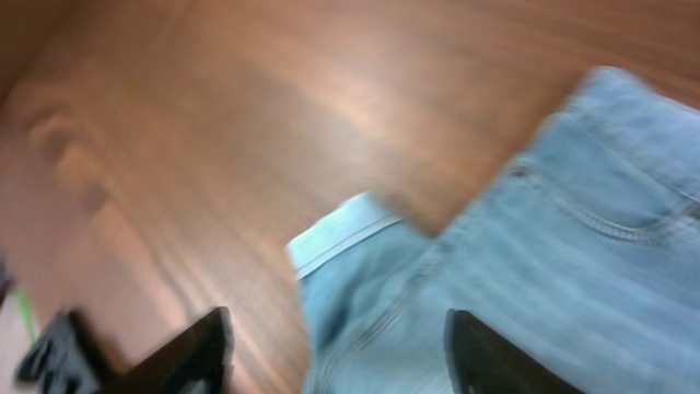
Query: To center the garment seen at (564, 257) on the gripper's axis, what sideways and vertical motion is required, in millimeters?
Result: right by 153 / down by 72
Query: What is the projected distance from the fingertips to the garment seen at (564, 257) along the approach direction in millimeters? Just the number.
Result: 138
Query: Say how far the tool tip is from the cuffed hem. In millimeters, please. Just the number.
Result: 191
